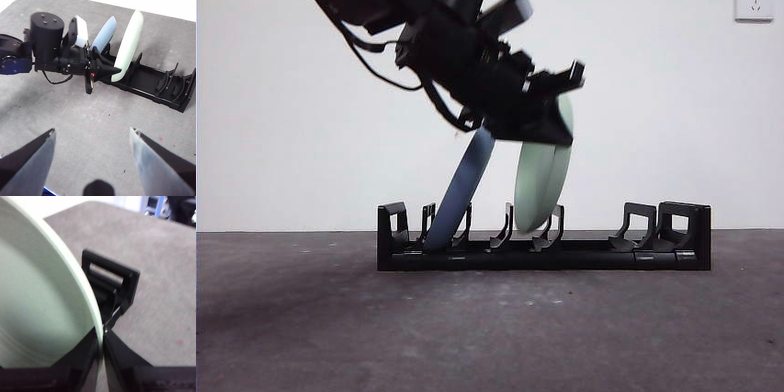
Camera-to-rack @ (158,88) range? Round it. Tell me briefly.
57 cm or so.
How far from the rack @ (158,88) is the green plate @ (129,41)? Round it. Tell me briefly.
~21 cm
Which of the surface at (25,130) and the green plate @ (129,41) is the camera farther from? Tell me briefly.
The surface at (25,130) is more distant.
What's the z-distance of the surface at (63,152) from the camera? Round it. Tell me briefly.
51 cm.
Could you check which is nearer to the camera, the surface at (85,111) or the surface at (124,17)? Tell me briefly.
It's the surface at (85,111).
Please tell me the depth of the surface at (179,135) as seen from the camera. Round it. Tell me briefly.
Its depth is about 51 cm.
Tell me the distance from the camera to the surface at (83,73). Round it. Tell me briefly.
Close to 44 cm.
How far into the scene is the surface at (121,13), counting from the camera? Round it. Tell me briefly.
Roughly 82 cm.
